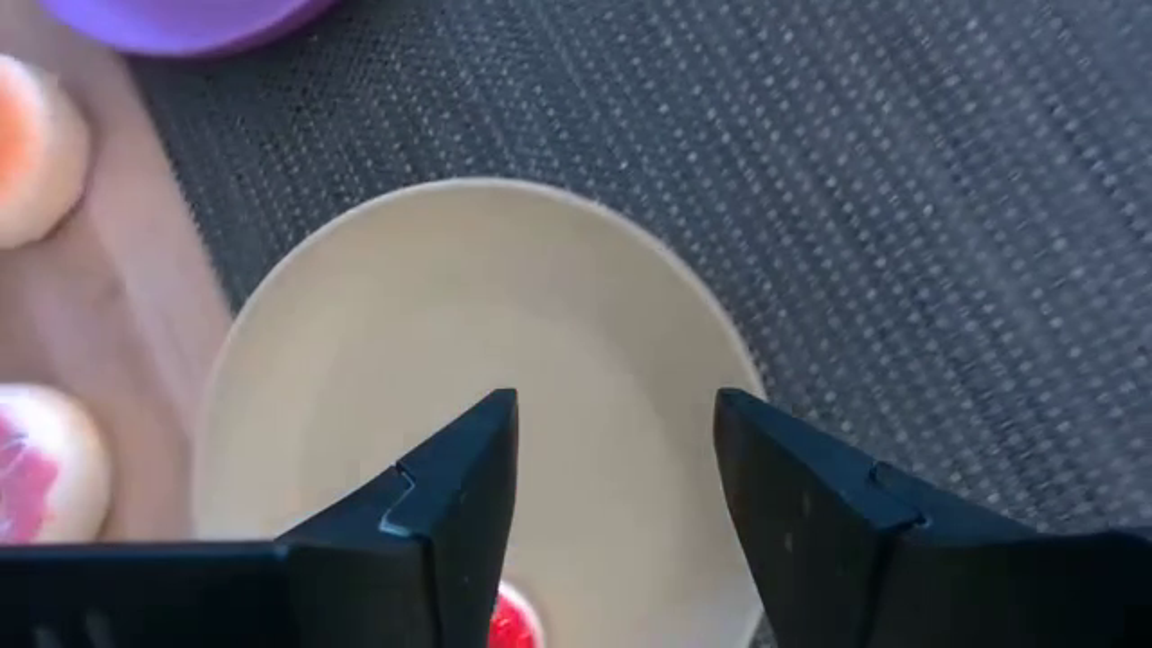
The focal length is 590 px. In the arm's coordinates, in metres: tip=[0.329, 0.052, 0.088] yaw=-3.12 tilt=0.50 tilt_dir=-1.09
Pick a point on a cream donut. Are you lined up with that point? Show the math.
Cream donut: pixel (45, 141)
Where the gripper would land: (664, 403)
Offset right in the image ≈ -0.245 m
Offset up in the image ≈ 0.103 m
Image right, in the arm's axes = (cos(yaw), sin(yaw)) = (cos(-3.12), sin(-3.12)) = (-1.000, -0.022)
Image up, in the arm's axes = (-sin(yaw), cos(yaw)) = (0.022, -1.000)
Move = offset right × image right + offset up × image up = -0.245 × (-1.000, -0.022) + 0.103 × (0.022, -1.000) = (0.247, -0.098) m
New position = tip + move = (0.329, 0.052) + (0.247, -0.098) = (0.576, -0.046) m
Distance to move = √(0.247² + (-0.098)²) = 0.266 m
Lined up (within 0.02 m)? 0.266 ≥ 0.02, so no
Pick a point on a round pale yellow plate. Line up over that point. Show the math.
Round pale yellow plate: pixel (477, 287)
Where the gripper would land: (664, 403)
Offset right in the image ≈ -0.064 m
Offset up in the image ≈ 0.040 m
Image right, in the arm's axes = (cos(yaw), sin(yaw)) = (cos(-3.12), sin(-3.12)) = (-1.000, -0.022)
Image up, in the arm's axes = (-sin(yaw), cos(yaw)) = (0.022, -1.000)
Move = offset right × image right + offset up × image up = -0.064 × (-1.000, -0.022) + 0.040 × (0.022, -1.000) = (0.065, -0.039) m
New position = tip + move = (0.329, 0.052) + (0.065, -0.039) = (0.394, 0.013) m
Distance to move = √(0.065² + (-0.039)²) = 0.076 m
Lined up before the move (within 0.02 m)? 0.076 ≥ 0.02, so no
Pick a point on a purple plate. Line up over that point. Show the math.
Purple plate: pixel (153, 27)
Where the gripper would land: (664, 403)
Offset right in the image ≈ -0.204 m
Offset up in the image ≈ 0.150 m
Image right, in the arm's axes = (cos(yaw), sin(yaw)) = (cos(-3.12), sin(-3.12)) = (-1.000, -0.022)
Image up, in the arm's axes = (-sin(yaw), cos(yaw)) = (0.022, -1.000)
Move = offset right × image right + offset up × image up = -0.204 × (-1.000, -0.022) + 0.150 × (0.022, -1.000) = (0.207, -0.146) m
New position = tip + move = (0.329, 0.052) + (0.207, -0.146) = (0.536, -0.094) m
Distance to move = √(0.207² + (-0.146)²) = 0.253 m
Lined up before the move (within 0.02 m)? 0.253 ≥ 0.02, so no
